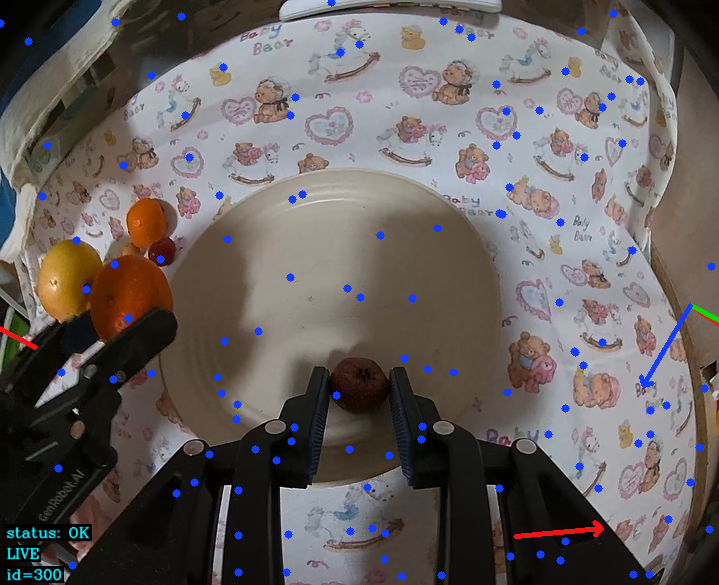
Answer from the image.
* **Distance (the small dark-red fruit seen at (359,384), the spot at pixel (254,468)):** 6.0 cm
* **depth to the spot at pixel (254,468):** 6.0 cm
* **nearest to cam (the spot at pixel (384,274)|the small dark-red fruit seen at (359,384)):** The small dark-red fruit seen at (359,384)
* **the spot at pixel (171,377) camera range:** 12.3 cm
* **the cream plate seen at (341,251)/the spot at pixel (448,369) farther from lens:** The cream plate seen at (341,251)
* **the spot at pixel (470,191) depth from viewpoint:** 20.1 cm
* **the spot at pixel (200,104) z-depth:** 14.2 cm
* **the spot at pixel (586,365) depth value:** 12.8 cm
